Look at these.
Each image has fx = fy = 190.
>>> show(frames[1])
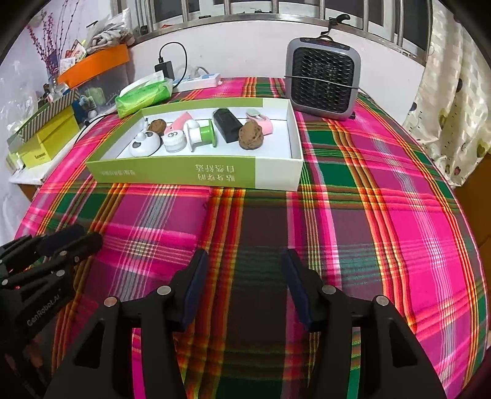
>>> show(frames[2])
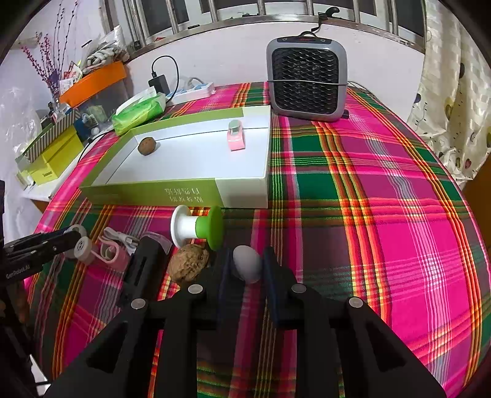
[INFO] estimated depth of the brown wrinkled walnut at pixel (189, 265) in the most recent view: 4.3 inches
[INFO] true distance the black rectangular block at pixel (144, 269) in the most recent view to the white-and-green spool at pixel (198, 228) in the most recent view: 2.0 inches
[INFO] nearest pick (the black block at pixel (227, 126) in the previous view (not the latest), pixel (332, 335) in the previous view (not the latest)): pixel (332, 335) in the previous view (not the latest)
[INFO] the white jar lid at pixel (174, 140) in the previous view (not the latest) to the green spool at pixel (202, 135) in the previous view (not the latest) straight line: 1.4 inches
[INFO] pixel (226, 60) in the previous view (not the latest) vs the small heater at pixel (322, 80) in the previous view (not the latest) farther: pixel (226, 60) in the previous view (not the latest)
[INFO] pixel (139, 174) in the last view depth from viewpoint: 8.9 inches
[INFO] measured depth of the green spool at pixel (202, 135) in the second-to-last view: 7.8 inches
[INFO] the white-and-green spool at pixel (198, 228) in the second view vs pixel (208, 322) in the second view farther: the white-and-green spool at pixel (198, 228) in the second view
